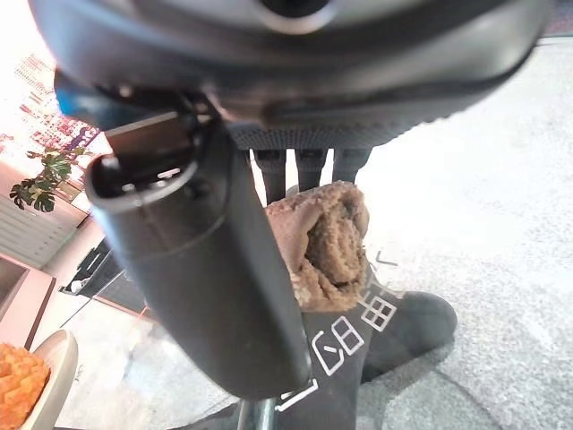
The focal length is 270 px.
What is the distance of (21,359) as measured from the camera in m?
0.313

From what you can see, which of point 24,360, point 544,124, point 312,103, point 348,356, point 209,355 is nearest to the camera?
point 312,103

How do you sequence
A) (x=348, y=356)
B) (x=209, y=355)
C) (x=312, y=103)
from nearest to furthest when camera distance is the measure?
(x=312, y=103) < (x=209, y=355) < (x=348, y=356)

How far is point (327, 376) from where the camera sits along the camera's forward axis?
0.462 feet

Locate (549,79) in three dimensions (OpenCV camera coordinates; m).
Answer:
(0.580, -0.313, 0.587)

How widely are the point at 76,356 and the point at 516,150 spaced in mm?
799

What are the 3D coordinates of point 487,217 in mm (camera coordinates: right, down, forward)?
(364, -8, 488)

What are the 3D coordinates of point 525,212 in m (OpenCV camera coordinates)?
(0.401, -0.015, 0.453)

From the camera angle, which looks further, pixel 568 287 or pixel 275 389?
pixel 568 287

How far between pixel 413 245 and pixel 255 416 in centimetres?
48.7

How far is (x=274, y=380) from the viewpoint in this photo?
9.1 cm

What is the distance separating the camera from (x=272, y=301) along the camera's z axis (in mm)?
77

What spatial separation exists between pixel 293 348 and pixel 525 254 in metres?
0.490

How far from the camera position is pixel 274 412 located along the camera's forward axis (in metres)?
0.151

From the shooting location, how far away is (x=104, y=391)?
2.727 feet

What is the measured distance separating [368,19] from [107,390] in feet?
3.617

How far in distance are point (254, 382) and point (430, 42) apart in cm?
9.8

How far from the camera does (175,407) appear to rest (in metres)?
0.622

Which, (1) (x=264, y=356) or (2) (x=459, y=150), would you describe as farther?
(2) (x=459, y=150)

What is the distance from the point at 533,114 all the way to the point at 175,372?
101.8cm

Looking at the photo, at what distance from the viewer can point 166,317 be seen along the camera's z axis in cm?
6.9

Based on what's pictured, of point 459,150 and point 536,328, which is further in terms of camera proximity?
point 459,150

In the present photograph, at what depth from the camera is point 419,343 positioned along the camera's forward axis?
1.279 feet
